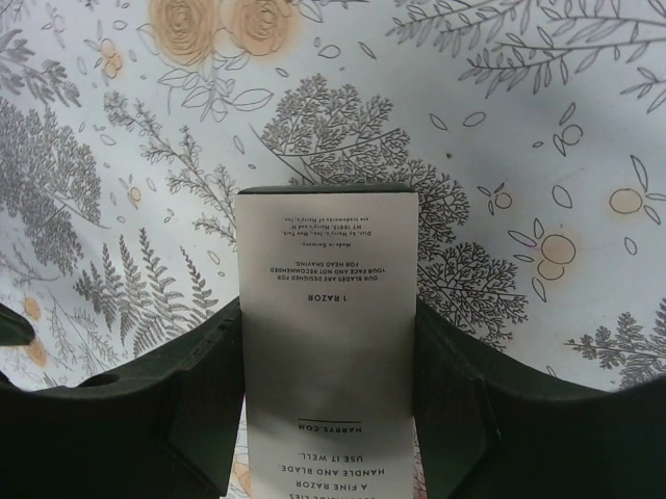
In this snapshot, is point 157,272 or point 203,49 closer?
point 203,49

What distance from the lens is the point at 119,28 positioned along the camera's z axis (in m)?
0.194

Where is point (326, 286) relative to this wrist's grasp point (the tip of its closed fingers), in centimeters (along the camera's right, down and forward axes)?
(-0.1, -1.0, -3.0)

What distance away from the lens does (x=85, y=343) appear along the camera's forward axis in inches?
11.13

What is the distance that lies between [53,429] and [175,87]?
0.582ft

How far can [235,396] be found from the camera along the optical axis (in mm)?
117

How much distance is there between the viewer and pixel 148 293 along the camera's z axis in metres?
0.238

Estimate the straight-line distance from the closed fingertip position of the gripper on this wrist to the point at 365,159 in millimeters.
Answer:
58

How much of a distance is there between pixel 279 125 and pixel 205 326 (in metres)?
0.095

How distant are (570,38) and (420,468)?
6.79 inches

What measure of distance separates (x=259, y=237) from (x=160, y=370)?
0.164ft

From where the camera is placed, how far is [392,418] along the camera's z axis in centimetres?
12.4

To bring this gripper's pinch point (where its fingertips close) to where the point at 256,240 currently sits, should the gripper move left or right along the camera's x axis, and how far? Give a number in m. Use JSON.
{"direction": "left", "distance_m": 0.021}

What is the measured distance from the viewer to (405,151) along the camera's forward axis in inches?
5.96

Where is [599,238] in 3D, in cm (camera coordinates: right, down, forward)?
(8.7, -0.5, 13.2)

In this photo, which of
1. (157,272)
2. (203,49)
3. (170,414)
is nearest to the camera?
(170,414)

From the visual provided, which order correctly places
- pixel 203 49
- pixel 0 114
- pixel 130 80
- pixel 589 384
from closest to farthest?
1. pixel 589 384
2. pixel 203 49
3. pixel 130 80
4. pixel 0 114

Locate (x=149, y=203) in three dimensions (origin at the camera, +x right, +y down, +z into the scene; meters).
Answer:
(-0.098, -0.027, 0.217)

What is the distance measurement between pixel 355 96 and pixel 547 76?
6.5 cm

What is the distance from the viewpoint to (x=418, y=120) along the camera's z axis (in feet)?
0.480

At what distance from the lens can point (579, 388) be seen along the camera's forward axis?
74mm

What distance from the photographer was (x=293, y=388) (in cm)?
12.5

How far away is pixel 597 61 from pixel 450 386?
105mm

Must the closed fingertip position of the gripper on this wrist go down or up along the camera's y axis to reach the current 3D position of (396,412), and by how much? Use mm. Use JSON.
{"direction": "down", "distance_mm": 29}

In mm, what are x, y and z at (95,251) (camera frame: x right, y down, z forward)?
(-146, -2, 249)

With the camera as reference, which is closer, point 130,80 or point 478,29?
point 478,29

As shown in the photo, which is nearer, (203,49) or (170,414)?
(170,414)
